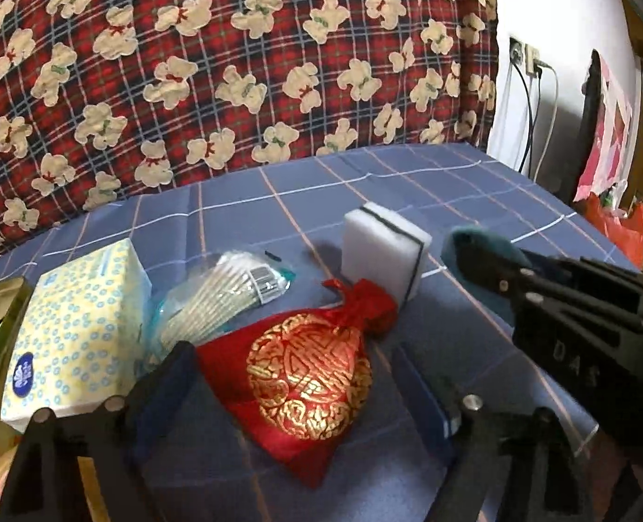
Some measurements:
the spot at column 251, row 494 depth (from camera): 97 mm.
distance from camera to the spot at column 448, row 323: 180 mm.
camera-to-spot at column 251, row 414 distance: 104 mm.
